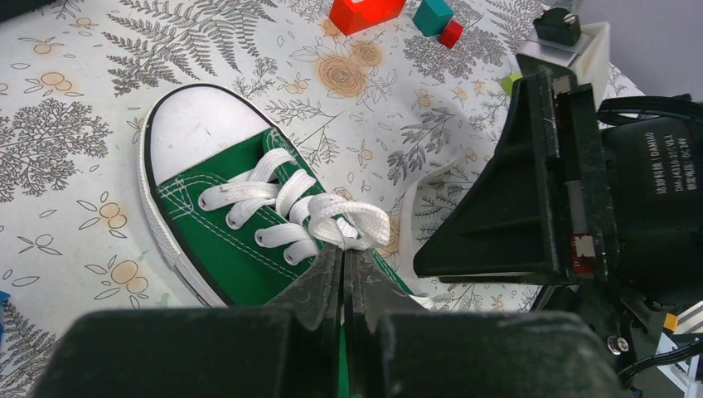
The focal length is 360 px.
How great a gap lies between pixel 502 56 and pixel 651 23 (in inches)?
8.82

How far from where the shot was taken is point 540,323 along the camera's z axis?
1.27 inches

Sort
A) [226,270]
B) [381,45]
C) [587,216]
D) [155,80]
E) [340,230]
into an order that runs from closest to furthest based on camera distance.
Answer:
[340,230] < [587,216] < [226,270] < [155,80] < [381,45]

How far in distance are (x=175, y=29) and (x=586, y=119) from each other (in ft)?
0.90

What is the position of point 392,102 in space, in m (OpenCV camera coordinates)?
(0.034, -0.086, 0.307)

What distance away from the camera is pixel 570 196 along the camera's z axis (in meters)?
0.17

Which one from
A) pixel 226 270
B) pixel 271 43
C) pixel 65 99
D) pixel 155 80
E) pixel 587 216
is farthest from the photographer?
pixel 271 43

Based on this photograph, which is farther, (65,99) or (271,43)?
(271,43)

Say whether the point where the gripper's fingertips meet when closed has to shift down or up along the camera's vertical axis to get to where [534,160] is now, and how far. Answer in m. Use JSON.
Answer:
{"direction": "up", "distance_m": 0.040}

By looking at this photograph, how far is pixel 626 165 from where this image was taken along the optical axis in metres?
0.16

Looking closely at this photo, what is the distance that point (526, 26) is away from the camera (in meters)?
0.44

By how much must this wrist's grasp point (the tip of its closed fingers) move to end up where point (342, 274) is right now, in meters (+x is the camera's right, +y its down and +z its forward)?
(-0.001, 0.002, -0.046)

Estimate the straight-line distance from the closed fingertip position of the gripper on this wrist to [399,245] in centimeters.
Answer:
10.7

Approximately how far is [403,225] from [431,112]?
119 mm

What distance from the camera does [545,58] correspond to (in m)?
0.21

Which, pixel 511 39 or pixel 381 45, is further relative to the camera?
pixel 511 39

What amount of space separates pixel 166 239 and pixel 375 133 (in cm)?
17.1

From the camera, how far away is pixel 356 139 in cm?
27.7

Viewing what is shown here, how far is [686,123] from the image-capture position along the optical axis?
0.16 metres

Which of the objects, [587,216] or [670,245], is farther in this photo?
[670,245]

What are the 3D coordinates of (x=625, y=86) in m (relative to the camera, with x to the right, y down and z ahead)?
(0.361, -0.154, 0.467)

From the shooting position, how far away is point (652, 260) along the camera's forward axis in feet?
0.88

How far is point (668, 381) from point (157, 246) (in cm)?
38.0

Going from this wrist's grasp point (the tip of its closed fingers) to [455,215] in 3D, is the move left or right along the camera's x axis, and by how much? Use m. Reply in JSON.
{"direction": "right", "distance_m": 0.060}

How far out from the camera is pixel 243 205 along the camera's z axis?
0.558 ft

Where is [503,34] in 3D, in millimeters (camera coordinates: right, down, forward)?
(178, -199, 417)

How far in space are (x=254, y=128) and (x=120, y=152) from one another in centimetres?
8.6
